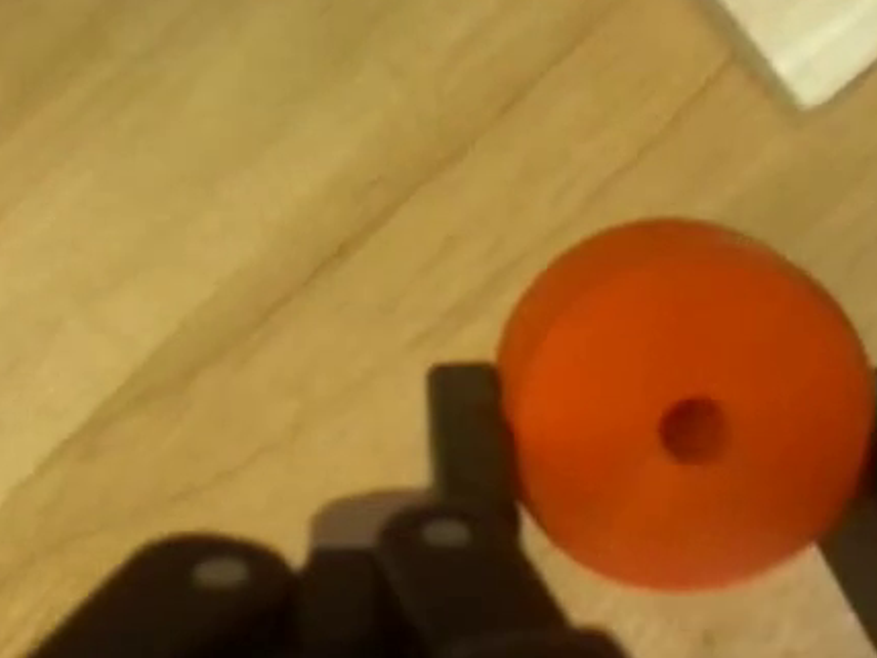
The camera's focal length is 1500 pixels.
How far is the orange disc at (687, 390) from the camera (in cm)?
15.4
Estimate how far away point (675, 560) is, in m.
0.15
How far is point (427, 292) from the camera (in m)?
0.24
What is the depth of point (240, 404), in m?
0.24
